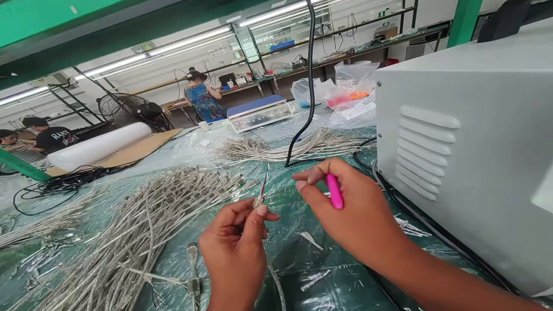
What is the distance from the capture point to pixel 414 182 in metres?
0.260

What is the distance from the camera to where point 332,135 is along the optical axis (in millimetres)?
572

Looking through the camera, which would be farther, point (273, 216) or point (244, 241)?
point (273, 216)

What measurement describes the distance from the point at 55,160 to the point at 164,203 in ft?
3.225

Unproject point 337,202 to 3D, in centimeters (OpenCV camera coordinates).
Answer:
(5.3, 5.5, 16.3)

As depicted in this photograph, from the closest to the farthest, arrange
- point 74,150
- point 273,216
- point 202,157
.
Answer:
point 273,216 → point 202,157 → point 74,150

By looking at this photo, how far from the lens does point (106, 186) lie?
2.335 ft

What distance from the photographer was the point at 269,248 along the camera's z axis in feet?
0.924

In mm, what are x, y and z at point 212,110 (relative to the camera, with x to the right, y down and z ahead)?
(-880, -805, 2581)

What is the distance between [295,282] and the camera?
22.7 cm

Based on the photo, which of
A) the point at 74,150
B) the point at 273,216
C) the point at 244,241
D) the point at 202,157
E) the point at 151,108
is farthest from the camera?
the point at 151,108

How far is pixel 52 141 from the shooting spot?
8.952 feet

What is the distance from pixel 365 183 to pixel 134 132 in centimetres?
138.8

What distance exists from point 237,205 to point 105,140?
126.4cm

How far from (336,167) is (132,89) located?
13.759ft

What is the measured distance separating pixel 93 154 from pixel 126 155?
0.160 metres

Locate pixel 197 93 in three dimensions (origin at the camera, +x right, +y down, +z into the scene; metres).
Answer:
(-1.003, -1.023, 2.398)

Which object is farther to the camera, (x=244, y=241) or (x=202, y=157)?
(x=202, y=157)

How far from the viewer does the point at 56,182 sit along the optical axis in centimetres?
88.2

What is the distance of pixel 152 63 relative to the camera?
2925mm

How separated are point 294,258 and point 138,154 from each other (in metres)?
1.048

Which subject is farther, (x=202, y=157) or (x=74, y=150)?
(x=74, y=150)

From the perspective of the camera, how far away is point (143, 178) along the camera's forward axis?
70.4 centimetres
